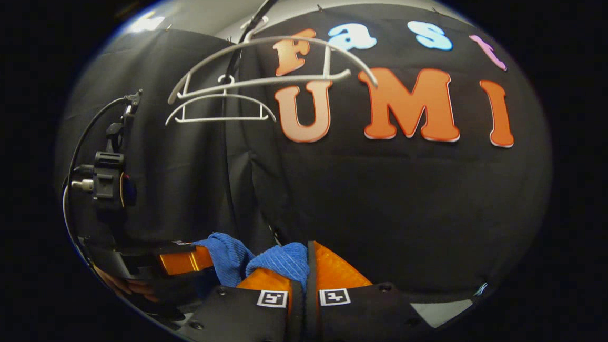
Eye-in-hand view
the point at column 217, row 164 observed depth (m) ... 0.810
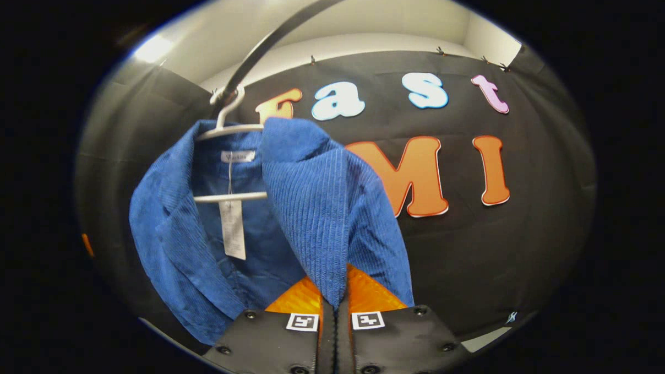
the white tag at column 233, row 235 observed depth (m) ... 0.201
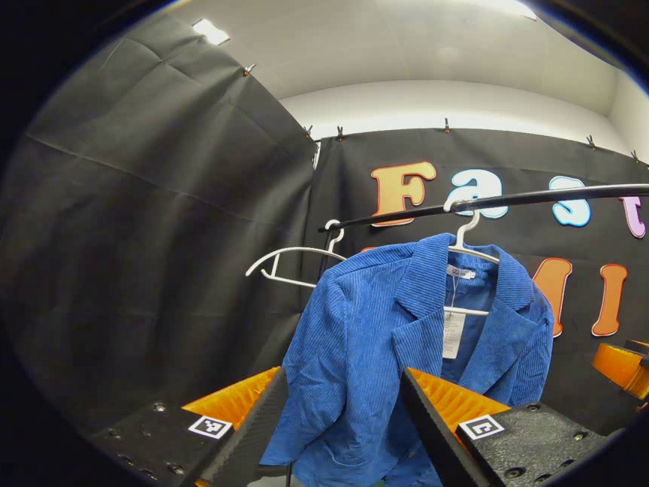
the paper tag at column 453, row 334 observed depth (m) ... 0.284
